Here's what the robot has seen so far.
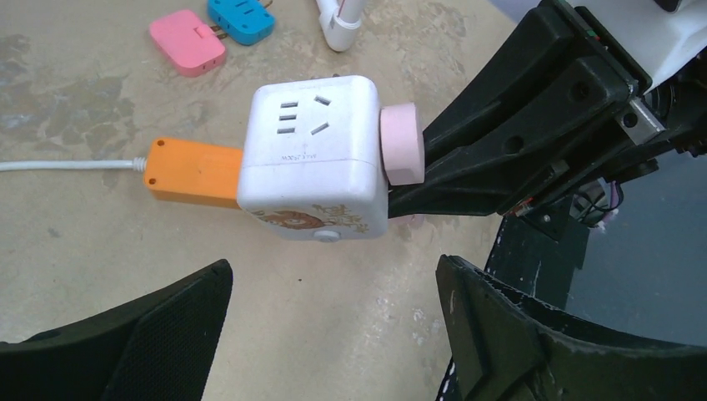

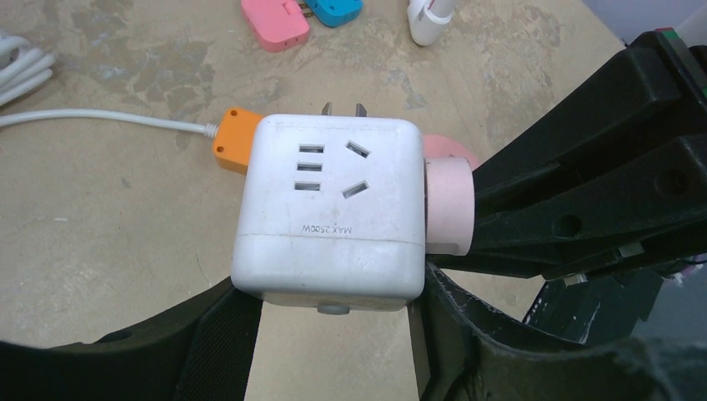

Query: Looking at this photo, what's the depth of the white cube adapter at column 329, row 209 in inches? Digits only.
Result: 4.1
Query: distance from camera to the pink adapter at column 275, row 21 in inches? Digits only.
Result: 14.4
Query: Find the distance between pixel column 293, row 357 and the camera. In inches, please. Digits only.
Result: 12.2
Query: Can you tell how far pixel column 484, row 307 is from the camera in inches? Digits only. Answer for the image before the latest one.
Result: 4.4
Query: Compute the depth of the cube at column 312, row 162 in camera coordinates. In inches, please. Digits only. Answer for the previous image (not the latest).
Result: 5.3
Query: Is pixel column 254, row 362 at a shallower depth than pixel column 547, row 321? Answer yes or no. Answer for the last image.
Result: Yes.
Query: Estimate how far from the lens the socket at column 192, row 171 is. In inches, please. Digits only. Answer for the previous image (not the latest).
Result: 12.3
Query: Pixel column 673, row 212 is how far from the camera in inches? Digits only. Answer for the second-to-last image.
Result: 22.4
